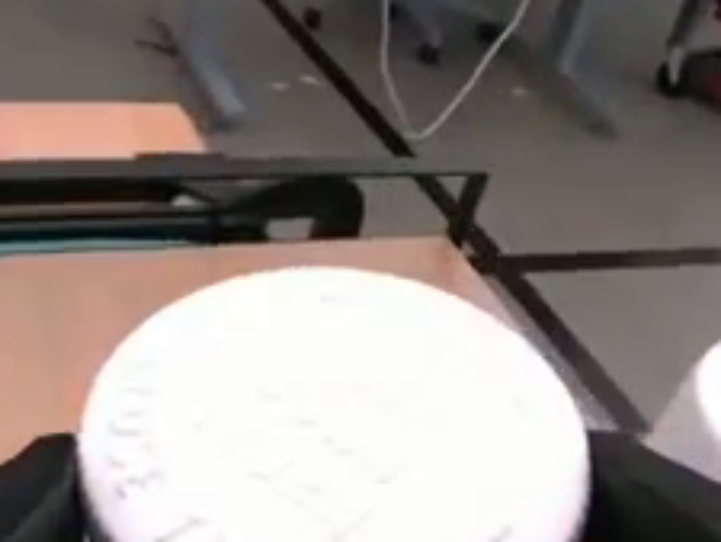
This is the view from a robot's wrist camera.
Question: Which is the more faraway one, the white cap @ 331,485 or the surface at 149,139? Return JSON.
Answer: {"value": "surface at 149,139"}

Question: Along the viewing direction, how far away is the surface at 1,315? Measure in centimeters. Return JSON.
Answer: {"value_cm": 29.8}

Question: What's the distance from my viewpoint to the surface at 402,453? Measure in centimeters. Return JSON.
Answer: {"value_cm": 10.0}

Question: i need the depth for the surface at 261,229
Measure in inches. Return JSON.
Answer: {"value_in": 24.4}

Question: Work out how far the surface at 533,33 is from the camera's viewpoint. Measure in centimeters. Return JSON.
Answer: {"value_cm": 350.2}

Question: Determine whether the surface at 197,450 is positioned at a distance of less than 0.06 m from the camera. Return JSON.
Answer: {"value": false}

